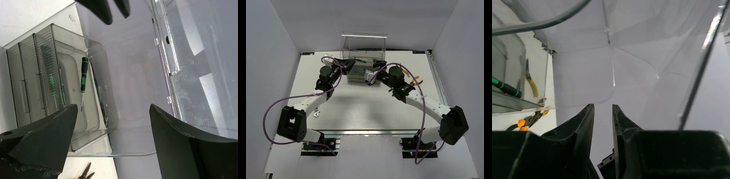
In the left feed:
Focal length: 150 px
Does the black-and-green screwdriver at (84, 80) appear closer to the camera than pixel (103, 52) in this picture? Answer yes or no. yes
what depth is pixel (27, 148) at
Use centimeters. 7.0 centimeters
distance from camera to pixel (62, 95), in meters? 0.270 meters
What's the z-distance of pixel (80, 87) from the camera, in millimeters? 399 millimeters
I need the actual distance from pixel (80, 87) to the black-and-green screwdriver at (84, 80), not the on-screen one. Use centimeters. 2.5 centimeters
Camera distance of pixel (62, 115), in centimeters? 11.3 centimeters
